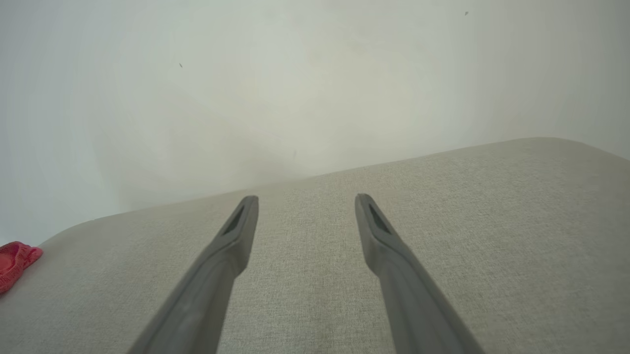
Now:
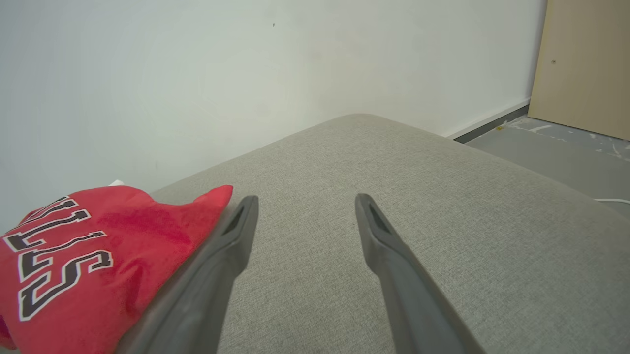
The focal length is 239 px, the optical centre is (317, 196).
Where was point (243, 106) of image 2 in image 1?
[401, 107]
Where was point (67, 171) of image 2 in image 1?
[222, 145]
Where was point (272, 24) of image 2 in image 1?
[467, 15]
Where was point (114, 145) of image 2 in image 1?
[267, 129]
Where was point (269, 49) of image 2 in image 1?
[453, 44]
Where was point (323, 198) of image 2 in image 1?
[583, 272]
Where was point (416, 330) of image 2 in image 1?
on the gripper
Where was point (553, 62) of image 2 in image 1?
out of view
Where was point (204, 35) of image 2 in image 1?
[384, 23]
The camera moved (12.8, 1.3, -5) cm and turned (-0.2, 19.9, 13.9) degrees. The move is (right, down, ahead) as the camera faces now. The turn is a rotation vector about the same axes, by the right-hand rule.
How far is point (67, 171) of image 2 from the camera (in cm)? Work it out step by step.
Same point in image 1: (222, 145)
Lens distortion: too large to triangulate
Depth by eye ≈ 50.6 cm
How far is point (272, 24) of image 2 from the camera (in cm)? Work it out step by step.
Same point in image 1: (467, 15)
Lens distortion: too large to triangulate
Depth by eye ≈ 52.1 cm
